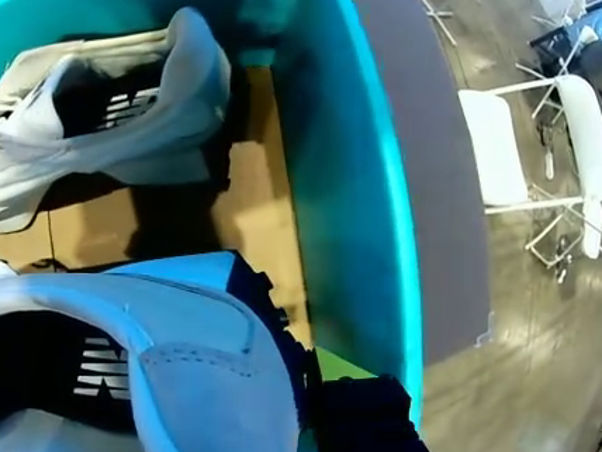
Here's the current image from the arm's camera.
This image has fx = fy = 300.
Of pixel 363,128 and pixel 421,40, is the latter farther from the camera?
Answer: yes
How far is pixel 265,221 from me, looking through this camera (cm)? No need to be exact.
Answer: 23cm
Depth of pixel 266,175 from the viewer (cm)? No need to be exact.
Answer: 24cm
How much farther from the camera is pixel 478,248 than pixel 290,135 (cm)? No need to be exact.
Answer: 9cm
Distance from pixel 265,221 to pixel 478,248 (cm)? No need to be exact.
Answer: 26cm
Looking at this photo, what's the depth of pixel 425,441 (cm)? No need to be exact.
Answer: 120cm
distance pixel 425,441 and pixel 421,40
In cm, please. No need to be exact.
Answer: 174cm
